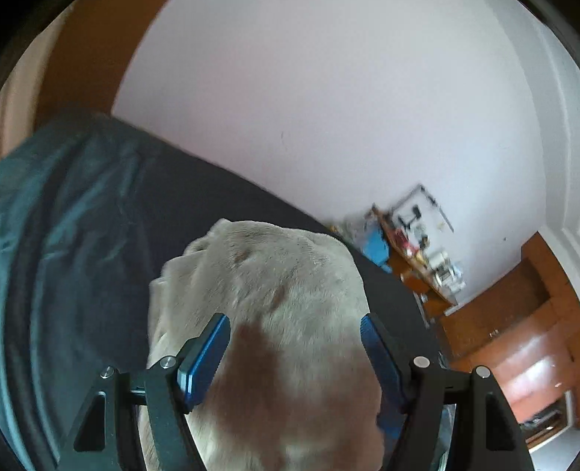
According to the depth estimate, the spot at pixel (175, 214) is 0.28 metres from the camera.
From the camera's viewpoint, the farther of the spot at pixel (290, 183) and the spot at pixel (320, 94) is the spot at pixel (290, 183).
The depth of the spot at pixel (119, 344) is 0.14 metres.
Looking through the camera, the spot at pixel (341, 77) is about 1.23 metres away.
